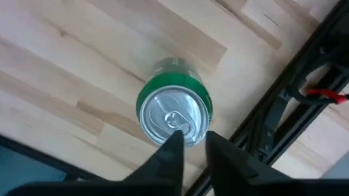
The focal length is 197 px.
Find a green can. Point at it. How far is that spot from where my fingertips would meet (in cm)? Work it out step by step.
Where the fingertips would meet: pixel (199, 140), depth ~ 10.9 cm
Green can: pixel (173, 118), depth ~ 15.1 cm
Forward = object depth - fingertip depth = 15.1 - 10.9 = 4.2 cm
Right of the fingertips ~ -1.5 cm
Down from the fingertips ~ -1.0 cm
Straight-line distance = sqrt(forward**2 + right**2 + down**2) = sqrt(4.2**2 + (-1.5)**2 + (-1.0)**2) = 4.6 cm
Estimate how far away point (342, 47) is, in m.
0.228
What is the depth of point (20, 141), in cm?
29.7
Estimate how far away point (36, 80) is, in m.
0.261
